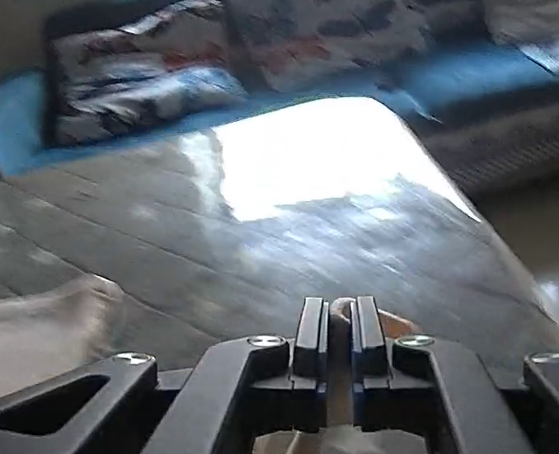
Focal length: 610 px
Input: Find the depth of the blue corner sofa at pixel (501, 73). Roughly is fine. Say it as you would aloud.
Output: one hundred sixty-one centimetres
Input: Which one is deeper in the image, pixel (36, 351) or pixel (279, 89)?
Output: pixel (279, 89)
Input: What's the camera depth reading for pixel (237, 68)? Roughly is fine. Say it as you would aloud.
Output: one hundred ninety-six centimetres
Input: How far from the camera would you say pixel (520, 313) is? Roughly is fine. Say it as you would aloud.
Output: thirty-two centimetres
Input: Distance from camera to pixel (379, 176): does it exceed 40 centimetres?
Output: yes
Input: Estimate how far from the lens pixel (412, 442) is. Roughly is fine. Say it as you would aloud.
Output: twenty-six centimetres
